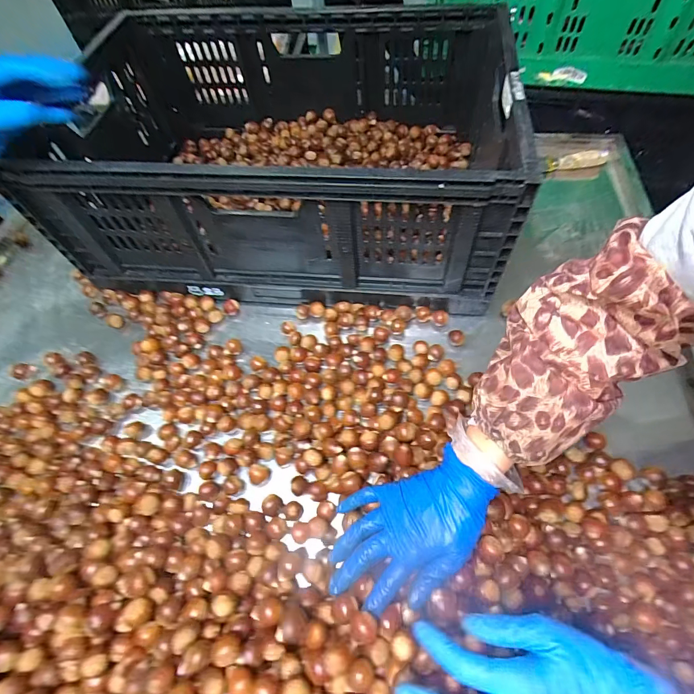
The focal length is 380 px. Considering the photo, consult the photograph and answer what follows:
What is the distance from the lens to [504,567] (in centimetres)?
35.0

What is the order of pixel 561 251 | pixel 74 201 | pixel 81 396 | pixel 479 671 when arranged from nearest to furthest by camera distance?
pixel 479 671 < pixel 74 201 < pixel 81 396 < pixel 561 251

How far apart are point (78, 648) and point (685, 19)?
42.94 inches

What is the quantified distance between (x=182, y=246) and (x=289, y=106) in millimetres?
370

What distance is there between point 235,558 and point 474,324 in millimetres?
416

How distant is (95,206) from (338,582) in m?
0.49

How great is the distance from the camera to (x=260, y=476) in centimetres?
43.9

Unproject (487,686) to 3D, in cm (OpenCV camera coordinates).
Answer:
(9.4, 22.7, 25.4)

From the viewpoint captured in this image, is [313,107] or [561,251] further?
[313,107]

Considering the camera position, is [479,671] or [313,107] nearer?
[479,671]

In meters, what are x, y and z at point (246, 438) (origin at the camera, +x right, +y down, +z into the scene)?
(-0.120, 0.108, 0.456)

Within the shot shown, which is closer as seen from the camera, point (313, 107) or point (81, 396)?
point (81, 396)

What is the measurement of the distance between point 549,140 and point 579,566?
0.71m

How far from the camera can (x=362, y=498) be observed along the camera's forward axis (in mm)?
390

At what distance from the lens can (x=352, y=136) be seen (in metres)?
0.67

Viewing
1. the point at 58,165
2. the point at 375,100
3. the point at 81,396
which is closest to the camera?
the point at 58,165

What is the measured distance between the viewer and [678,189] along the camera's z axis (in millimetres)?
761

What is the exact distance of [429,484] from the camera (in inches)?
14.17

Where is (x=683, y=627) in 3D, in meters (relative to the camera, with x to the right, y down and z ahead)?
(0.304, 0.253, 0.337)

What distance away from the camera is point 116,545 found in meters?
0.39

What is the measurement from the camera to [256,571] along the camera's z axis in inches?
14.83

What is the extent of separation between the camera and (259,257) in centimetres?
50.9

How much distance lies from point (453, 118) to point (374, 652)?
778 millimetres
